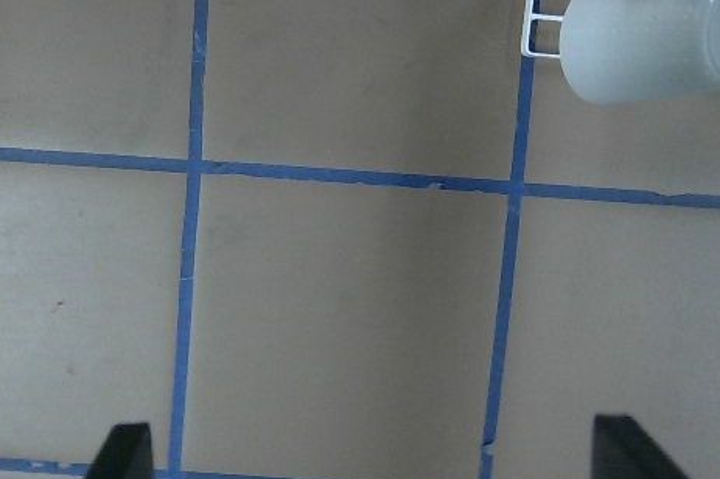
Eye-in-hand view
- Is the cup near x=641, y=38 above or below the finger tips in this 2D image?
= above
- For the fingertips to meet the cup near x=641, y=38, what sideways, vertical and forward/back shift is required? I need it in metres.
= 0.163 right; 0.105 up; 0.242 forward
